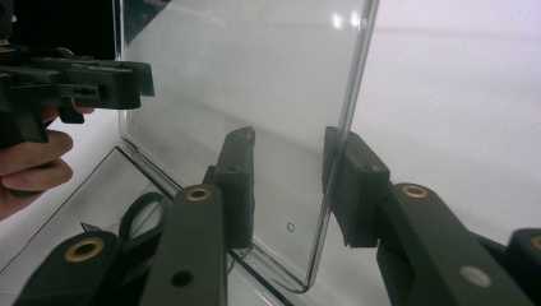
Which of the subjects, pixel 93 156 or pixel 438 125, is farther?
pixel 93 156

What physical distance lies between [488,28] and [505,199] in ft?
0.378

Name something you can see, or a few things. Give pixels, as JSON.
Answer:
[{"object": "ring", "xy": [137, 213]}]

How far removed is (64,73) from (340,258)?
0.192m

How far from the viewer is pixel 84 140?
0.341m

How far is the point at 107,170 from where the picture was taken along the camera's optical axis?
0.915 ft

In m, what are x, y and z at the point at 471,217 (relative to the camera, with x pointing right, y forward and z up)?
(0.090, 0.123, -0.029)

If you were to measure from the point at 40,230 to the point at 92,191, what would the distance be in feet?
0.228

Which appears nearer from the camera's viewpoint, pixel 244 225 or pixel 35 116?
pixel 244 225

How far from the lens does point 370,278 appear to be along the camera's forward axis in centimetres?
12.7

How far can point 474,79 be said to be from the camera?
158mm

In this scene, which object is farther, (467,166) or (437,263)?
(467,166)

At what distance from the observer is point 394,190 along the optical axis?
0.073m

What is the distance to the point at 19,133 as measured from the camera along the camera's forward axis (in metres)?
0.191

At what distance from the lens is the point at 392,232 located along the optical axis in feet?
0.235

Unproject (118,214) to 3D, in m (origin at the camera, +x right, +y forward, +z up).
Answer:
(-0.127, 0.231, -0.052)

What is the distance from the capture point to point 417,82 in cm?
17.4

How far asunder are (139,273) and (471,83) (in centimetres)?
18.6
